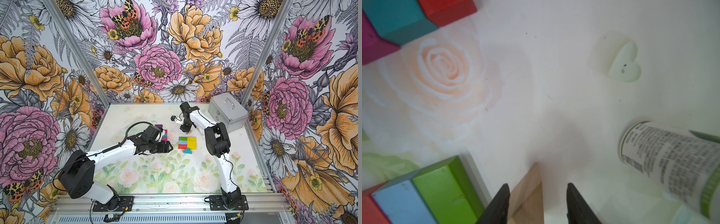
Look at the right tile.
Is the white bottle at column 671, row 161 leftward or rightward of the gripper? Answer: Right.
